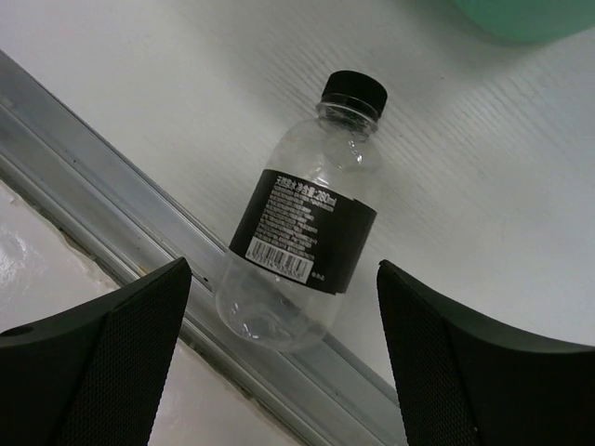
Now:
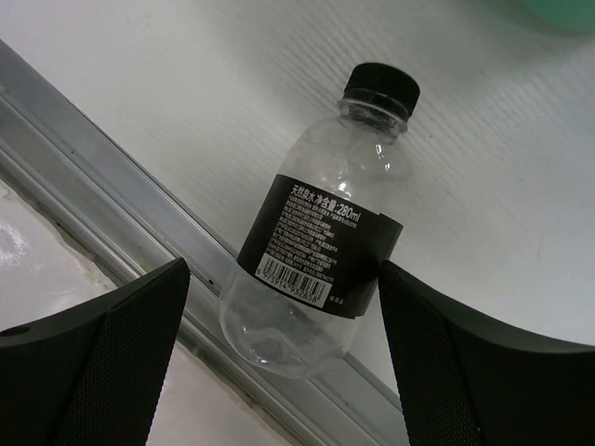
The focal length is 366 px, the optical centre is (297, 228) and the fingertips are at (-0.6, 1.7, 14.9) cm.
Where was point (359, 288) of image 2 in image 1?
[338, 266]
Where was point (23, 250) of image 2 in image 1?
[28, 253]
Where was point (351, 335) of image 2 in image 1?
[334, 311]
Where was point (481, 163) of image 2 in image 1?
[446, 158]
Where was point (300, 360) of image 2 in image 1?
[288, 334]
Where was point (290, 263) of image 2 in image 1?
[275, 244]
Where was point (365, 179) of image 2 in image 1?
[340, 169]
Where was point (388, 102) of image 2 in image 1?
[359, 104]
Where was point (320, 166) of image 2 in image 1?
[300, 160]
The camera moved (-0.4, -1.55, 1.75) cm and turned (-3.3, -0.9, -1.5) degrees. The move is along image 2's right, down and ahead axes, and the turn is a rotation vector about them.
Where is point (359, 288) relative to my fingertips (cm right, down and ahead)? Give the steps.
Match in image 1: (338, 266)
Lens distortion: small
Corrected for the turn = (338, 266) rotated by (3.3, 0.9, 1.5) degrees = (343, 246)
Shift in y = 246 − 288 = -42 px
Pixels from centre = 246 − 228 = 18 px
Depth = (focal length × move down − pixels from centre × move ahead) / shift = (366 × (-1.55) − 18 × 1.75) / (-42) = (-567.3 − 31.5) / (-42) = -598.8 / (-42) = 14.3 cm
Right of the camera = (x − centre x) × depth / focal length = (359 − 297) × 14.3 / 366 = 2.4 cm
Down from the camera = (y − centre y) × depth / focal length = (288 − 228) × 14.3 / 366 = 2.3 cm
Offset = (right, down, depth) − fingertips = (2.4, 2.3, 14.3) − (-0.6, 1.7, 14.9) = (3.0, 0.6, -0.6) cm
Is that point where the fingertips would close? maybe
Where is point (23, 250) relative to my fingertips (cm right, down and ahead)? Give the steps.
Match in image 1: (28, 253)
Lens distortion: small
Corrected for the turn = (28, 253) rotated by (3.3, 0.9, 1.5) degrees = (37, 225)
Shift in y = 225 − 250 = -25 px
Pixels from centre = 225 − 228 = -3 px
Depth = (focal length × move down − pixels from centre × move ahead) / shift = (366 × (-1.55) − (-3) × 1.75) / (-25) = (-567.3 − (-5.25)) / (-25) = -562.05 / (-25) = 22.5 cm
Right of the camera ≈ -17.1 cm
Down from the camera ≈ 1.4 cm
Offset = (right, down, depth) − fingertips = (-17.1, 1.4, 22.5) − (-0.6, 1.7, 14.9) = (-16.5, -0.3, 7.6) cm
Is that point where the fingertips would close? no
